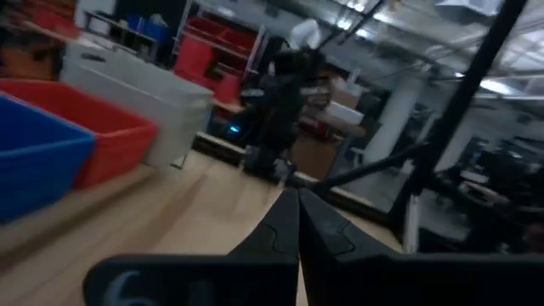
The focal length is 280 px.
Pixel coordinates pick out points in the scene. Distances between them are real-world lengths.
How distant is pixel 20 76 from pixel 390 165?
3.58 metres

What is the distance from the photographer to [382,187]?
3519 millimetres

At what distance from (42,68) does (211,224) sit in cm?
350.4

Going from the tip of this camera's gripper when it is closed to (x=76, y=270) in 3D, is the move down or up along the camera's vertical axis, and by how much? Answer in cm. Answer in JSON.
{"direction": "down", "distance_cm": 8.5}

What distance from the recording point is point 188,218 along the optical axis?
400 millimetres

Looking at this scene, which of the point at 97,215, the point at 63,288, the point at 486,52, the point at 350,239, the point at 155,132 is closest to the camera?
the point at 350,239

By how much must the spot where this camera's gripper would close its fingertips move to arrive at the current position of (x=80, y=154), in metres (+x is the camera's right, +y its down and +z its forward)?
(-0.190, -0.020, 0.144)

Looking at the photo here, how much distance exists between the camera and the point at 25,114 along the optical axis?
0.860ft

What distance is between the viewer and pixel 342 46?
444.9 cm

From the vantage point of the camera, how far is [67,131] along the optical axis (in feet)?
0.86

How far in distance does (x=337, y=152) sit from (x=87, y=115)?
226.4cm

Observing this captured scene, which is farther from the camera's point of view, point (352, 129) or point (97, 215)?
point (352, 129)

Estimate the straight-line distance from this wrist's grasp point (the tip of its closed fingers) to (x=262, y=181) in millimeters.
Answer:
568

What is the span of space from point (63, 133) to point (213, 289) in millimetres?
302

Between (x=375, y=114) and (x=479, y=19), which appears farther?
(x=375, y=114)

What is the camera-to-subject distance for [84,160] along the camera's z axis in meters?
0.27

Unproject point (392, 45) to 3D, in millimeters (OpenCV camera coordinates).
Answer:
(1906, -1778, 4404)

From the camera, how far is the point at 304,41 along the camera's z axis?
1.99m

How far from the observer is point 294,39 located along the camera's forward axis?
78.77 inches

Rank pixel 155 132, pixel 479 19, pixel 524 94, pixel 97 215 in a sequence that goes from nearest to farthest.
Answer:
1. pixel 97 215
2. pixel 155 132
3. pixel 479 19
4. pixel 524 94

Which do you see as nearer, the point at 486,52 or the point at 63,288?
the point at 63,288

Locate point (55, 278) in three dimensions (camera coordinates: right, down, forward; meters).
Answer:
(-0.187, 0.105, 0.233)

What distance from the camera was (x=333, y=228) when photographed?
0.235 feet

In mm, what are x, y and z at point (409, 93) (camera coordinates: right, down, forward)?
(2221, -1016, 4492)

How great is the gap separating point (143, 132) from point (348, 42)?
4.68m

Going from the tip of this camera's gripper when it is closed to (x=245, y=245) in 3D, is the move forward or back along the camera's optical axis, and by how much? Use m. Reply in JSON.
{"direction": "back", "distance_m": 0.046}

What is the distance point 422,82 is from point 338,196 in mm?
4539
